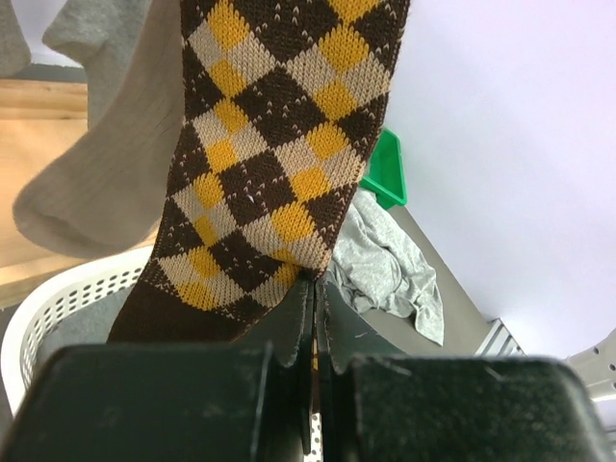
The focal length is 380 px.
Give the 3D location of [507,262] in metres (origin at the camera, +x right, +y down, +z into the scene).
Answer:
(0.426, 0.067, 0.818)

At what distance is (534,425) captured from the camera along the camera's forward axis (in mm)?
30

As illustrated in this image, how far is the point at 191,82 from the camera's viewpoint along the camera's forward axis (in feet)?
0.439

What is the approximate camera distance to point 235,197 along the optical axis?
0.137 m

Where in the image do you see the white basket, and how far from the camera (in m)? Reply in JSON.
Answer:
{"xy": [58, 299], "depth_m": 0.308}

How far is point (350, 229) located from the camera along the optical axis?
0.636 m

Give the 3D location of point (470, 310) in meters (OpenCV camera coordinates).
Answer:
(0.342, 0.172, 0.814)

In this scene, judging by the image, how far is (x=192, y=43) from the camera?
128 mm

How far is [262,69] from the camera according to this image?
120mm

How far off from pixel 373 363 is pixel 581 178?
0.836 metres

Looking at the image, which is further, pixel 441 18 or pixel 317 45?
pixel 441 18

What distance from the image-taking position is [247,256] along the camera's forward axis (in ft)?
0.465

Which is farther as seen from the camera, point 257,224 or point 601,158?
point 601,158

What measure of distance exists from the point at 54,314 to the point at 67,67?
395 mm

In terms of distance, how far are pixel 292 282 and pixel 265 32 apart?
84 mm

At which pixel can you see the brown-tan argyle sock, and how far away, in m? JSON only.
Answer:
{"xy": [280, 144], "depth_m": 0.125}

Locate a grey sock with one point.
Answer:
(107, 173)

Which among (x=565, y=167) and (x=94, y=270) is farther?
(x=565, y=167)

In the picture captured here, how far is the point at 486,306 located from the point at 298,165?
87.8cm

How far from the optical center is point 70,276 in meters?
0.310
